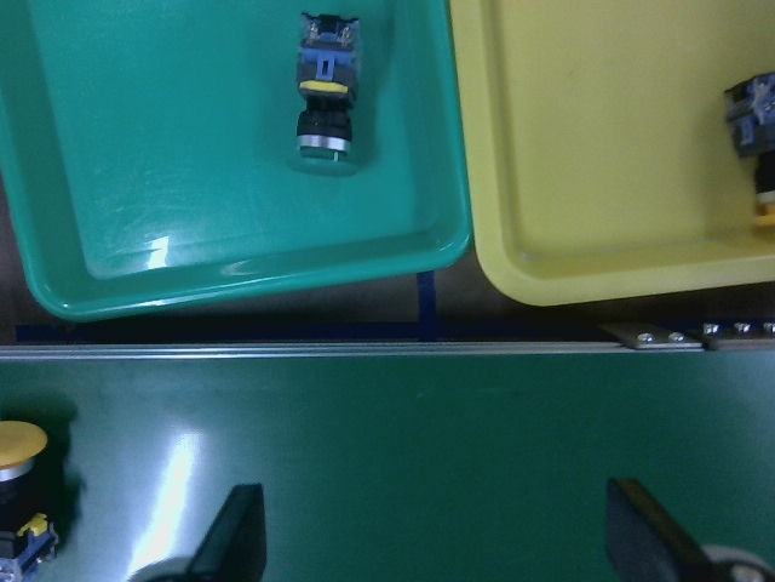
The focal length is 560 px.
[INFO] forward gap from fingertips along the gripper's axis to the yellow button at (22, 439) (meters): 0.099
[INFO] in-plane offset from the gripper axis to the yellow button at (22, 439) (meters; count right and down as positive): -0.184, 0.023
